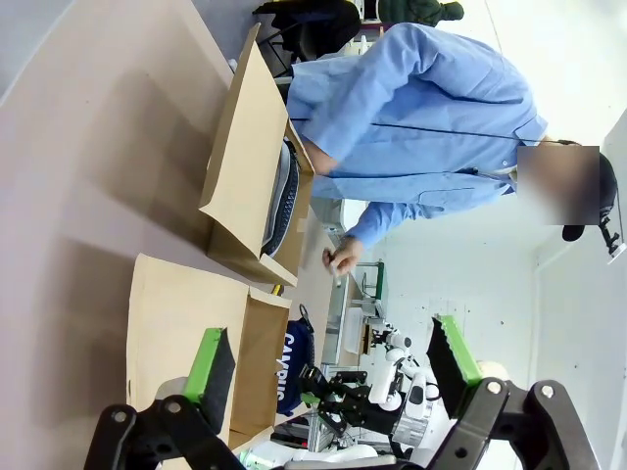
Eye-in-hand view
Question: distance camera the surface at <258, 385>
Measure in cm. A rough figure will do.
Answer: About 52 cm

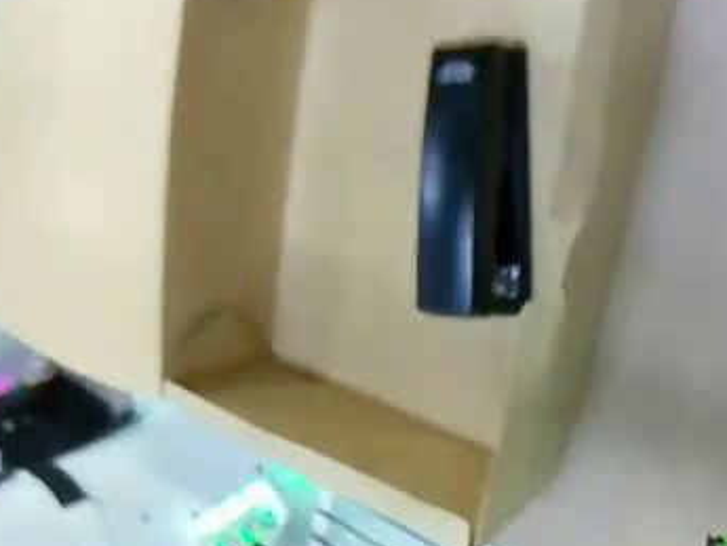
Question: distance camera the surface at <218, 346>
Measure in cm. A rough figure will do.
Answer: About 40 cm

